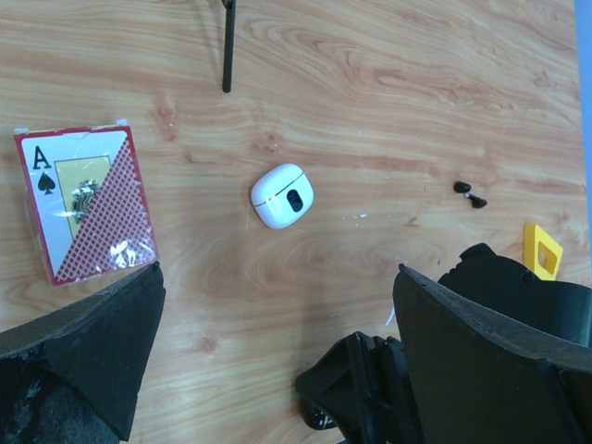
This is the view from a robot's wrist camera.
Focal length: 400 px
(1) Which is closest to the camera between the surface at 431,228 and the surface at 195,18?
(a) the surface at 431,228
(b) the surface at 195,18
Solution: b
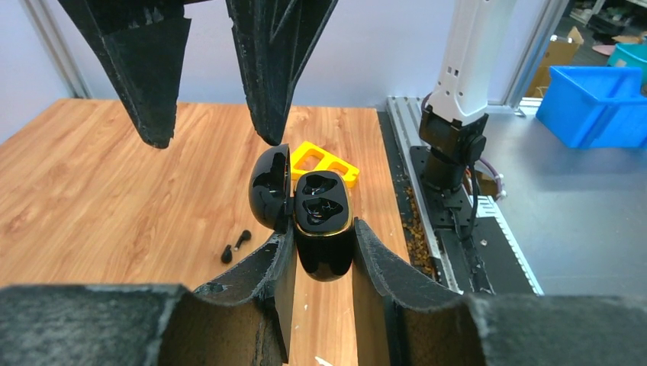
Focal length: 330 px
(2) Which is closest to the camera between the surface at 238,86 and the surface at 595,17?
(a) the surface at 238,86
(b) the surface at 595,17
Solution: a
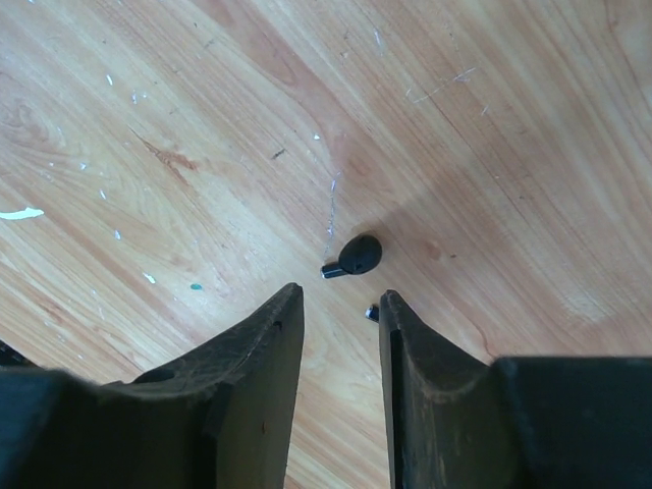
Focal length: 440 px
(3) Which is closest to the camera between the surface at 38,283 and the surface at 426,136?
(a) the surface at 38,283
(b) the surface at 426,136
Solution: b
